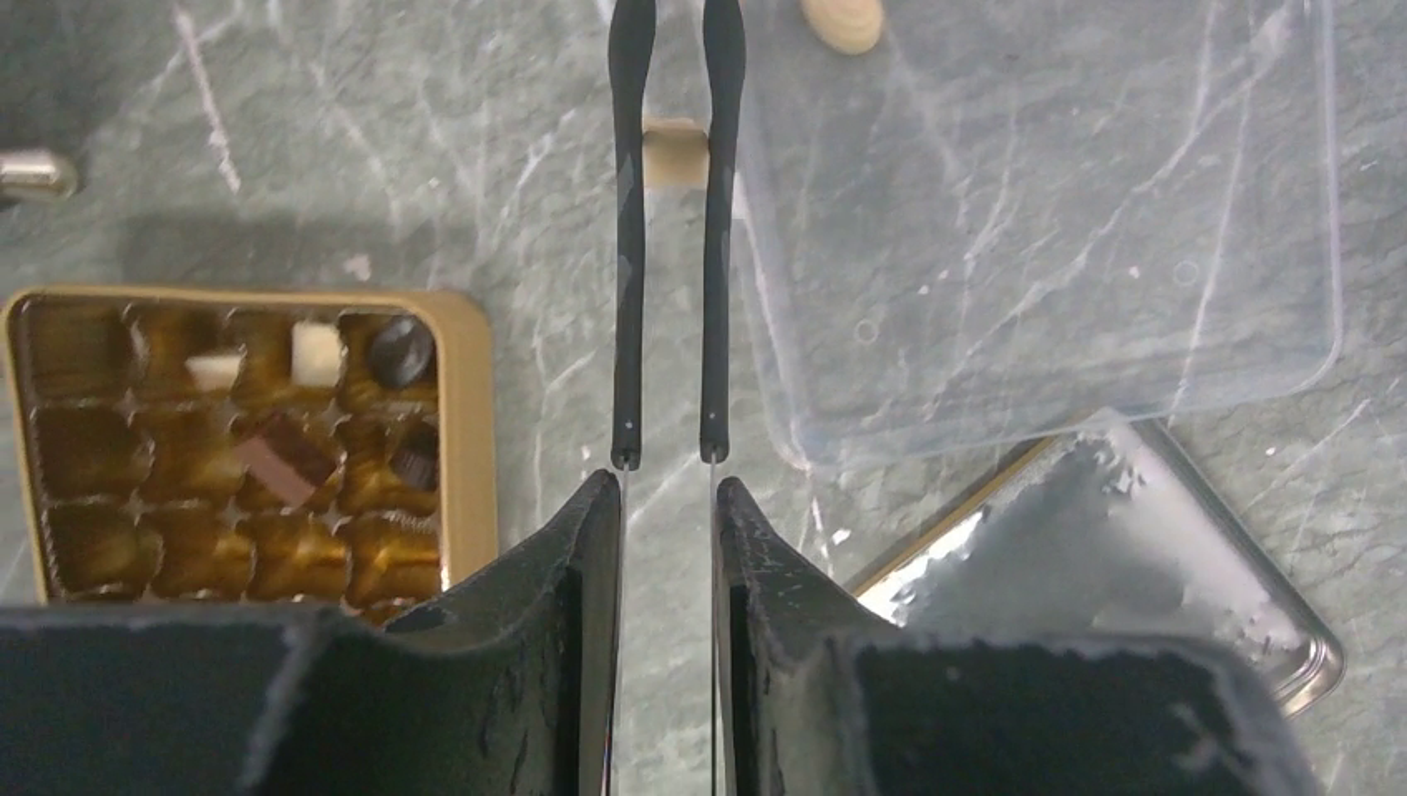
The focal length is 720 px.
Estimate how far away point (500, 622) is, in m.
0.07
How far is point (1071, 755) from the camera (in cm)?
3.1
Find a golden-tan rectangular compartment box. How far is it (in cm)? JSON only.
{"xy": [158, 526], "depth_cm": 30.6}
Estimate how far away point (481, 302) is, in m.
0.33
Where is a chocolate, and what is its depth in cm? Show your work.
Position in the image: (291, 465)
Opposite edges: (255, 431), (315, 488)
Size in the image = √((315 - 255)² + (488 - 431)²) = 83 px
Physical size ≈ 3.2 cm
Depth = focal length × physical size / size in the image = 720 × 3.2 / 83 = 27.8 cm
